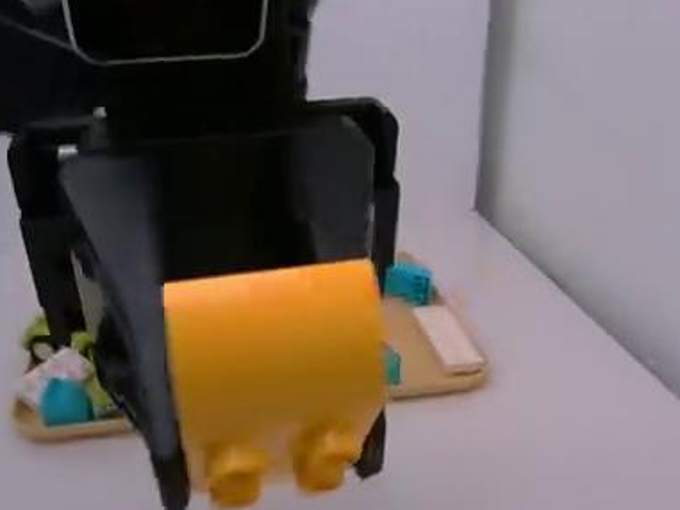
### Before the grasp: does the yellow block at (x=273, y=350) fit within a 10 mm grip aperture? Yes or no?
no

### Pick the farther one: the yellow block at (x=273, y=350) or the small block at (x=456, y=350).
small block

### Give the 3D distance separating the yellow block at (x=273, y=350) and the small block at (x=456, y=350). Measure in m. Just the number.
0.493

